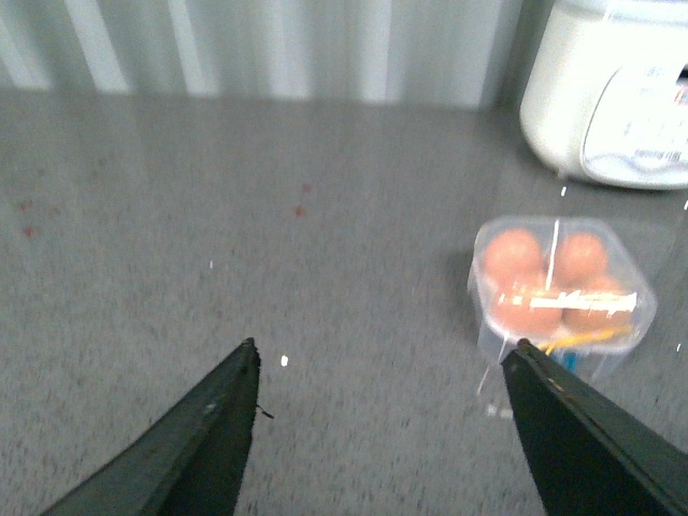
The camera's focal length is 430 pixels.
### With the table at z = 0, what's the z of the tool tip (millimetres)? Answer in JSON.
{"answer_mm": 154}

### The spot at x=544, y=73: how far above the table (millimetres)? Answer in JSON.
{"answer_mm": 107}

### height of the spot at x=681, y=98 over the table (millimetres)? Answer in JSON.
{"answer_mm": 106}

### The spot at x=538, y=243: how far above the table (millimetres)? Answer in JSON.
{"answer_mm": 53}

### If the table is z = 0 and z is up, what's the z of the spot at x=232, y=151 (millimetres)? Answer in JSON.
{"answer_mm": 0}

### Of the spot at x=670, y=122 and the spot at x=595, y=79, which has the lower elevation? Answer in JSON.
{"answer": "spot at x=670, y=122"}

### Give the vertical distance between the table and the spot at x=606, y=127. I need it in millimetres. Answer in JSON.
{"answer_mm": 74}

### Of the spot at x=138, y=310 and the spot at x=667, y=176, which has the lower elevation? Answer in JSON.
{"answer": "spot at x=138, y=310"}

